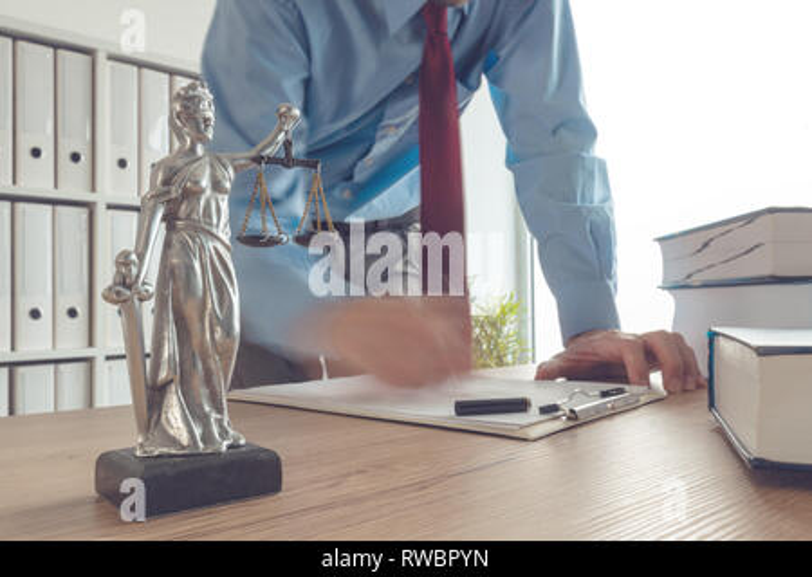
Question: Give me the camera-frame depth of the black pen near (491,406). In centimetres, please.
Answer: 75.2 cm

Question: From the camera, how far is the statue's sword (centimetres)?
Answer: 55.1 cm

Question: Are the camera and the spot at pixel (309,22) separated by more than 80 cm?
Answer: yes

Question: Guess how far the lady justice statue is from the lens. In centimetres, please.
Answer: 56.3 cm

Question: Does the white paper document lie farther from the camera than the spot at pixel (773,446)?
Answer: yes

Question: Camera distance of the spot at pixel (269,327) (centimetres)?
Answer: 112.1 cm

